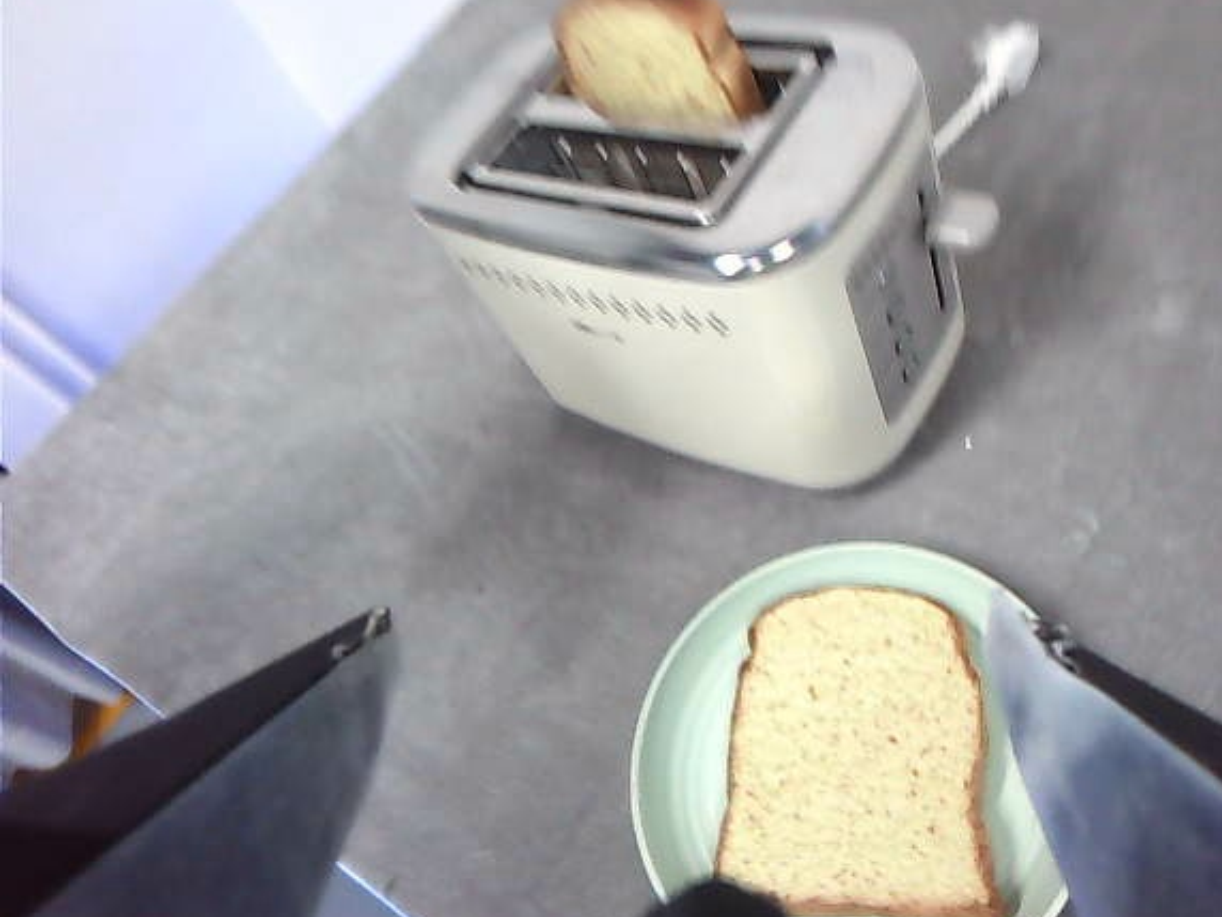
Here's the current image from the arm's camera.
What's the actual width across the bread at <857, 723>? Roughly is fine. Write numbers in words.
four inches
